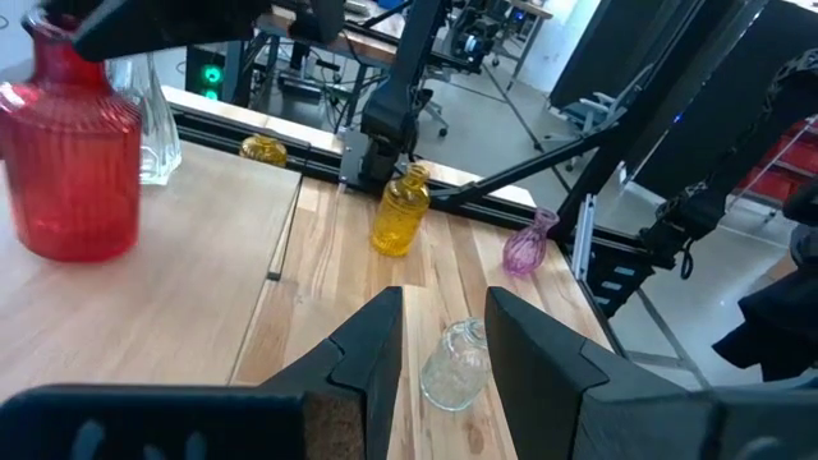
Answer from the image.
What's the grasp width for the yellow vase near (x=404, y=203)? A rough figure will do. The yellow vase near (x=404, y=203) has a width of 2 inches.
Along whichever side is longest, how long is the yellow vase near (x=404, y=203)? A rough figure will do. The longest visible dimension of the yellow vase near (x=404, y=203) is 5 inches.
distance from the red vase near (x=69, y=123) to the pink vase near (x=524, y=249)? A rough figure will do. From the red vase near (x=69, y=123) to the pink vase near (x=524, y=249) it is 22 inches.
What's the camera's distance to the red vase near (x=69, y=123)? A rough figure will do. The distance between the lens and the red vase near (x=69, y=123) is 8 inches.
